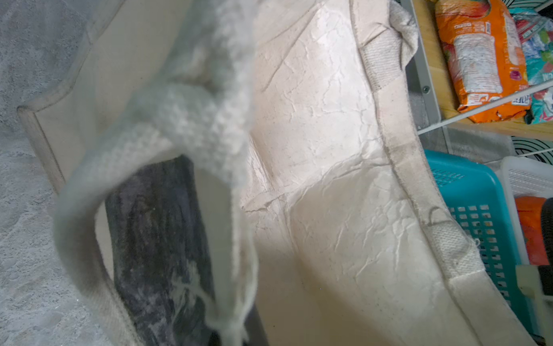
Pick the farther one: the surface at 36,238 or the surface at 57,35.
the surface at 57,35
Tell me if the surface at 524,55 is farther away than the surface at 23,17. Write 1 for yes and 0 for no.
1
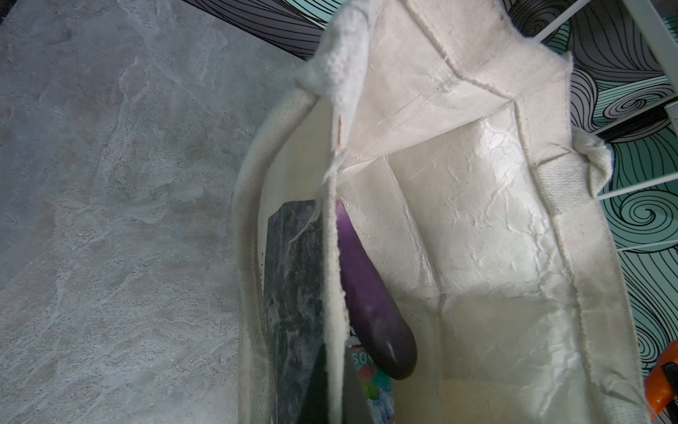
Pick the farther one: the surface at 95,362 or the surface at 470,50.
the surface at 95,362
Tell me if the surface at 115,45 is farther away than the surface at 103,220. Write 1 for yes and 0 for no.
1
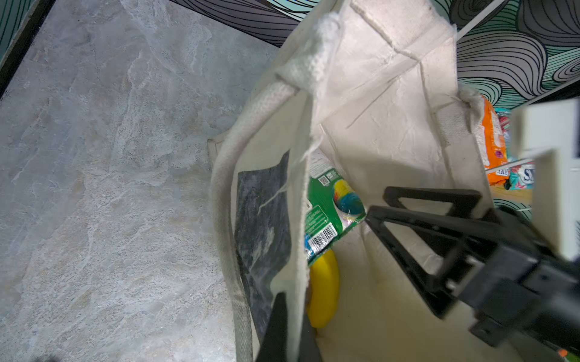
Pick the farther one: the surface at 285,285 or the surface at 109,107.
the surface at 109,107
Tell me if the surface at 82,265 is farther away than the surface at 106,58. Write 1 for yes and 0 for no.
0
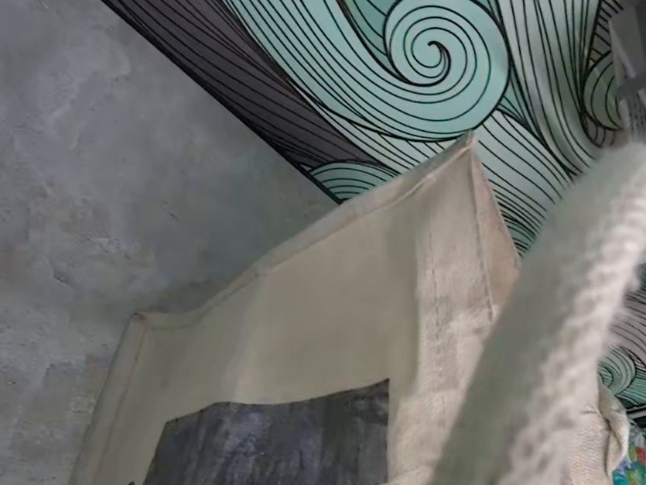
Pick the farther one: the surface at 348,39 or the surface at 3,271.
the surface at 348,39
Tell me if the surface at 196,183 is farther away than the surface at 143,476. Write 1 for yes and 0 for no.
1
